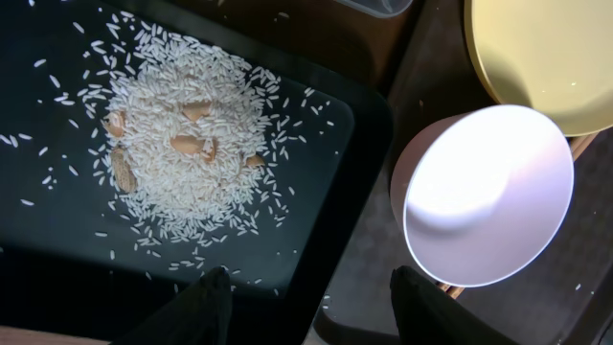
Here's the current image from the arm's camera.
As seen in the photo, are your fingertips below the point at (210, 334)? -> no
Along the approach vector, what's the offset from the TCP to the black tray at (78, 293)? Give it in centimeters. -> 6.9cm
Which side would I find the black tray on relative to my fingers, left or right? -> left
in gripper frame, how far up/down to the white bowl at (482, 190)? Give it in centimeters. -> 4.4cm down
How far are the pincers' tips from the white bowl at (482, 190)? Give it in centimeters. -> 19.7cm
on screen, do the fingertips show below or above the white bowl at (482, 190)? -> below
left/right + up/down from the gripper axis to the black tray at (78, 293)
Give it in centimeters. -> 14.4cm left, 8.0cm down
